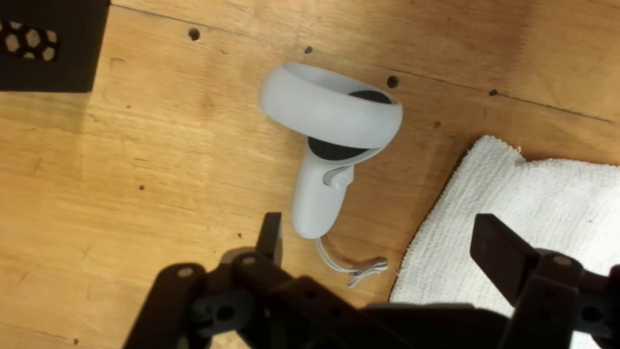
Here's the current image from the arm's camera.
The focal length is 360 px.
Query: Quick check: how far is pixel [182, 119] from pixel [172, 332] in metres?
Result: 0.234 m
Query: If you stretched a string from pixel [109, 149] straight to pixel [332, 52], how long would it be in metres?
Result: 0.201 m
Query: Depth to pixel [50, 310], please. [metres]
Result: 0.335 m
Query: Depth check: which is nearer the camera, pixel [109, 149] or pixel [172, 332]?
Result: pixel [172, 332]
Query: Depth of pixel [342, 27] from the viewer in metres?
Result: 0.270 m
